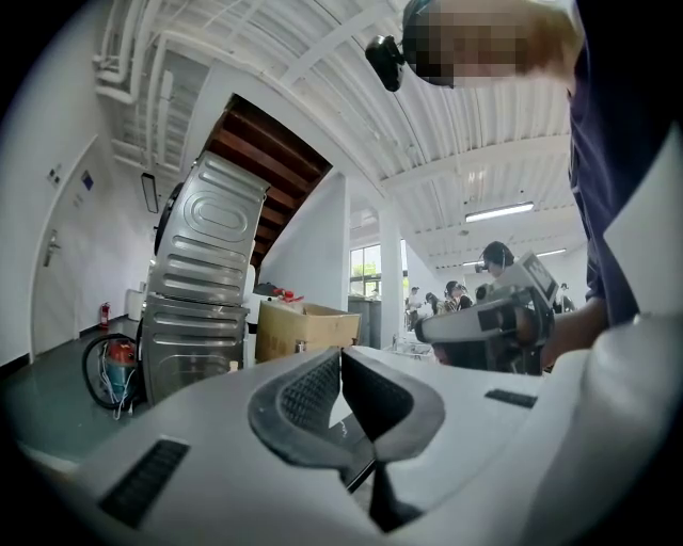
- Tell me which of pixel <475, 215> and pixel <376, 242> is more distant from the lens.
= pixel <376, 242>
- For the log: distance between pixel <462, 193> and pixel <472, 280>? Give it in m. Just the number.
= 4.63
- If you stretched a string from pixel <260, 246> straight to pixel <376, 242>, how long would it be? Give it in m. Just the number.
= 2.73
